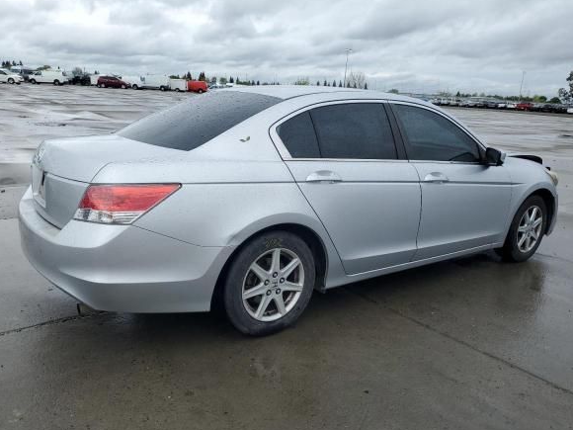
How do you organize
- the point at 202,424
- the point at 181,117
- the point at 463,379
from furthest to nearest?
1. the point at 181,117
2. the point at 463,379
3. the point at 202,424

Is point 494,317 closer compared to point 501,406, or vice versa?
point 501,406

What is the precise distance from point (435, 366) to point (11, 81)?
68.7 metres

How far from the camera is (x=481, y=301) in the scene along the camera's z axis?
4333mm

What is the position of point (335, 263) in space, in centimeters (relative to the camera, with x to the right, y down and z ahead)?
(34, 33, 370)

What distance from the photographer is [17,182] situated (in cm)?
785

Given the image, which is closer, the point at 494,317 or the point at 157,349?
the point at 157,349

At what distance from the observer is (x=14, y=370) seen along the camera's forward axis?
302cm

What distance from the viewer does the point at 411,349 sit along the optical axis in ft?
11.4

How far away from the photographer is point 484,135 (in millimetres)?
23651

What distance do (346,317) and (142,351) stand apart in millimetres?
1449

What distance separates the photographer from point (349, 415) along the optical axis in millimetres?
2739

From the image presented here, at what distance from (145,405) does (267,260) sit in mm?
1132

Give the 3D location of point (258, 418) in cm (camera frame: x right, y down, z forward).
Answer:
(-14, 102, 269)

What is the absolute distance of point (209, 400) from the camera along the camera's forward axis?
111 inches

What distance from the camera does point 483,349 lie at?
350 cm

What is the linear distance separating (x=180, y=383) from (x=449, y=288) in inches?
101

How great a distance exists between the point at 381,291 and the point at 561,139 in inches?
921

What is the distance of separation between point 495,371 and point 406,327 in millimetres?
705

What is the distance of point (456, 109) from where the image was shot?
70232 mm

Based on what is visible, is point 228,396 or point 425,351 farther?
point 425,351

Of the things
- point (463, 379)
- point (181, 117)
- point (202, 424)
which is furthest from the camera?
point (181, 117)

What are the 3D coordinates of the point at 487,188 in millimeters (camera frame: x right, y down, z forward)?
(1759, -233, 4656)
